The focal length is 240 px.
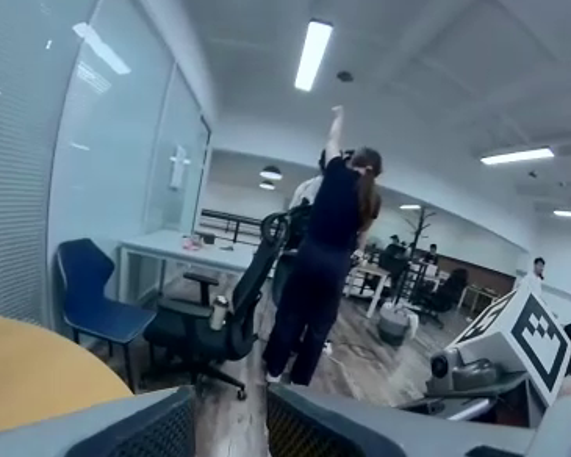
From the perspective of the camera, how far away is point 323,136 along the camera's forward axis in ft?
13.270

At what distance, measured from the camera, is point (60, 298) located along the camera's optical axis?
854mm

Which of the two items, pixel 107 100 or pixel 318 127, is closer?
pixel 107 100

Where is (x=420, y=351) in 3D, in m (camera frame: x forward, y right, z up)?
(2.610, 1.727, -1.410)

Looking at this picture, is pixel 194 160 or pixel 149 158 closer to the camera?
pixel 149 158

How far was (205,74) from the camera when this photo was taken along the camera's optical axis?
271.0 centimetres

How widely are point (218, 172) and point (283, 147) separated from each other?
1.442 metres

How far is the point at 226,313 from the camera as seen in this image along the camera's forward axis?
120.9 cm

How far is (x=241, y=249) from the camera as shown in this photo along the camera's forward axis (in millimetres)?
2178

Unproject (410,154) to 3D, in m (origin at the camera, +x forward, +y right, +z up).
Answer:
(4.218, 2.251, 1.348)

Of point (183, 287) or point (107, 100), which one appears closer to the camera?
point (107, 100)

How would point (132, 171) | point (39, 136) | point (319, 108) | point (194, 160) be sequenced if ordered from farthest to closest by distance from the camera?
point (319, 108)
point (194, 160)
point (132, 171)
point (39, 136)

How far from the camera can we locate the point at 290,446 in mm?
68

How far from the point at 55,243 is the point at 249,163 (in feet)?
13.317

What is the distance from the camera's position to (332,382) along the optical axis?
1648mm

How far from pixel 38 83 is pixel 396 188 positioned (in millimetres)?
4769

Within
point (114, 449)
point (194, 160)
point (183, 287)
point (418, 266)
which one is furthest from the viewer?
point (418, 266)

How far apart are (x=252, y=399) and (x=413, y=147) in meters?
4.597

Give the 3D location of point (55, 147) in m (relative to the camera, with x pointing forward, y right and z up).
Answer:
(0.759, -1.010, 0.433)

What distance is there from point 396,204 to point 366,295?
74.69 inches

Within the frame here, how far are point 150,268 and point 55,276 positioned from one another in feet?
4.242

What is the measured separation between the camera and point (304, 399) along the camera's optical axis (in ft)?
0.246

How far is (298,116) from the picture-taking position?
3939mm
